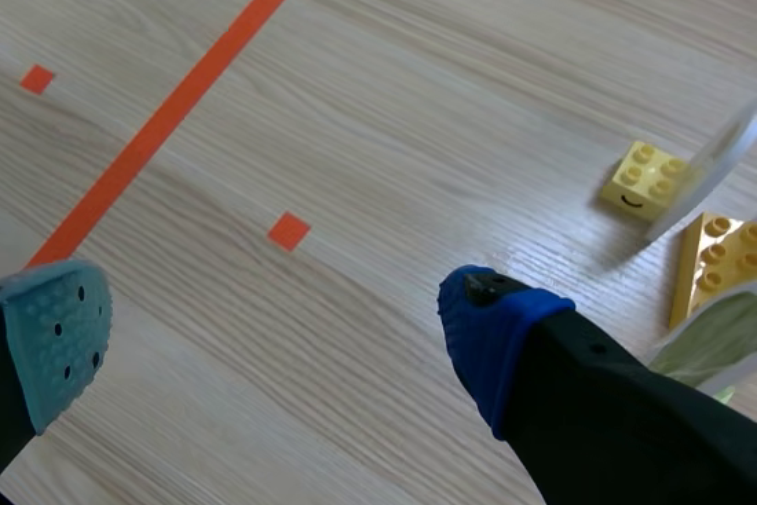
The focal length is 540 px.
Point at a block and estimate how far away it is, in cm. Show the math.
Pixel: (644, 185)
Edge pixels: (627, 212), (663, 152)
Span in the image = √((663 - 627)² + (212 - 152)²) = 70 px
Real span ≈ 3.9 cm
Distance from the camera = focal length × real span / span in the image = 540 × 3.9 / 70 = 30.1 cm
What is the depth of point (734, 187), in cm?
32.2
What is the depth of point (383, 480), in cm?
28.4
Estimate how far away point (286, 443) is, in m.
0.293
